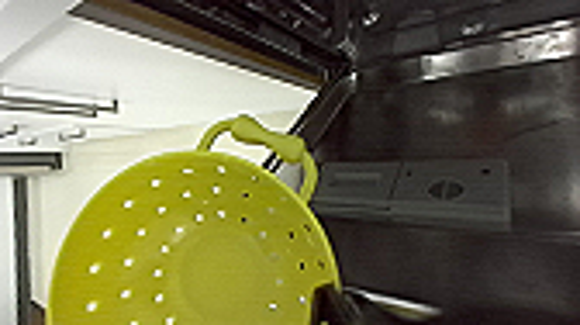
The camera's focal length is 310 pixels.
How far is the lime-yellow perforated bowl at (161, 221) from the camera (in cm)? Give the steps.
Actual size ≈ 12.3 cm
Edge pixels: (77, 221), (315, 221)
Size in the image = 315 - 77 = 238 px
Depth = focal length × actual size / size in the image = 310 × 12.3 / 238 = 16.0 cm
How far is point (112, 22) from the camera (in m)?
0.36
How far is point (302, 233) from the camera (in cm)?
15.6
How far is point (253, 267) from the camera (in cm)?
16.9
